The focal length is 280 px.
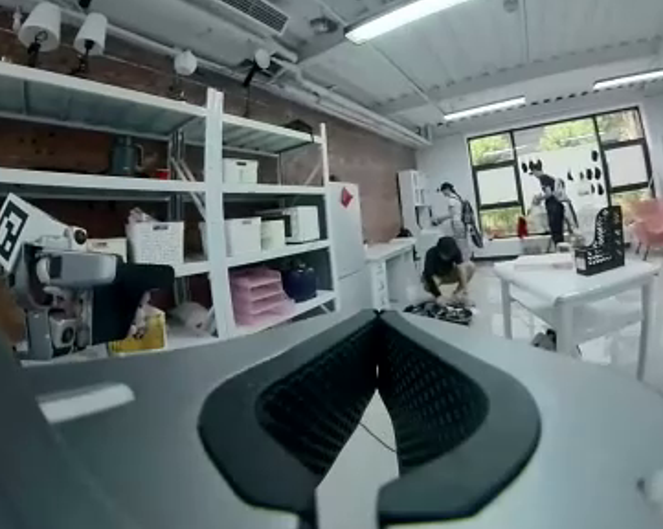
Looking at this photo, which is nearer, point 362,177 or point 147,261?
point 147,261

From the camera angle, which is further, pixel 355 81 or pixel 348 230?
pixel 355 81

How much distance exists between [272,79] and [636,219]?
5.427 meters

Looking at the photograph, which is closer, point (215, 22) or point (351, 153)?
point (215, 22)

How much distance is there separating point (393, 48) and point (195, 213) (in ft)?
8.152

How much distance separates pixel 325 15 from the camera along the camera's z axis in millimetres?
1712

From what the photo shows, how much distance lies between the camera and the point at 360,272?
9.207 feet

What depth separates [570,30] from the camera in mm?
1516

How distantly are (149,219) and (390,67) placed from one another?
9.632 feet

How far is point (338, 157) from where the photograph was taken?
341.5 cm

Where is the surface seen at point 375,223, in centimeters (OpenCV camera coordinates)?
(65.5, -60.6, 414.6)

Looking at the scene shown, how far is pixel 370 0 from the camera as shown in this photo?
1.529 m

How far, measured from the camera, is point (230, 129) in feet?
5.611

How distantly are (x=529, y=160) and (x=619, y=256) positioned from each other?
417.3 centimetres

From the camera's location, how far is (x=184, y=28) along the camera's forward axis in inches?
56.66

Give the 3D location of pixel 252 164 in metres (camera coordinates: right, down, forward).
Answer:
(-0.523, -0.614, 1.707)

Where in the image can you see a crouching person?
[441, 263]

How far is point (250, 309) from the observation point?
1.722 m
